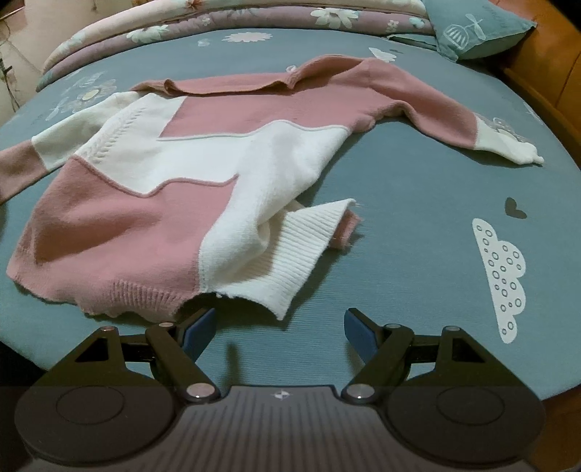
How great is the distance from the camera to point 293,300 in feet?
0.630

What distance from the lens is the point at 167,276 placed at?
0.155 metres

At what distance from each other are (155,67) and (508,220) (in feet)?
2.507

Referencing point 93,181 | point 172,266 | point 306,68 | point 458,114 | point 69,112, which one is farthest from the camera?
point 69,112

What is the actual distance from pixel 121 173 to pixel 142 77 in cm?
43.0

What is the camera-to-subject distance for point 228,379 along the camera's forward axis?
16.2cm

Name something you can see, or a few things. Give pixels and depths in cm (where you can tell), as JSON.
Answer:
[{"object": "blue bed sheet", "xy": [417, 225], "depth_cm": 22.7}, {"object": "blue pillow", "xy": [479, 28]}, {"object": "wooden headboard", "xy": [552, 84]}]

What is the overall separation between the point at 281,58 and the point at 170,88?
26.3 centimetres

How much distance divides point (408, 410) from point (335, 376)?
12.7 cm

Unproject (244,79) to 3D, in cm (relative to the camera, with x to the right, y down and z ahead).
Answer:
(-6.1, -27.5, 37.3)

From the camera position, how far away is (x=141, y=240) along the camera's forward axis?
21.1 cm

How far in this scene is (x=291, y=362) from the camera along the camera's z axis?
0.169 metres

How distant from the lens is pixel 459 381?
5.2cm

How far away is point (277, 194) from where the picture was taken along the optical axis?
189 millimetres

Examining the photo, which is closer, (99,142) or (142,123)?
(99,142)

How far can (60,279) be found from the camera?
186 mm

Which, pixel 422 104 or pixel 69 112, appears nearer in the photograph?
pixel 422 104

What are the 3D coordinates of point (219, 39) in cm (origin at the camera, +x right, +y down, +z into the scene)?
(-18.6, -63.2, 61.7)
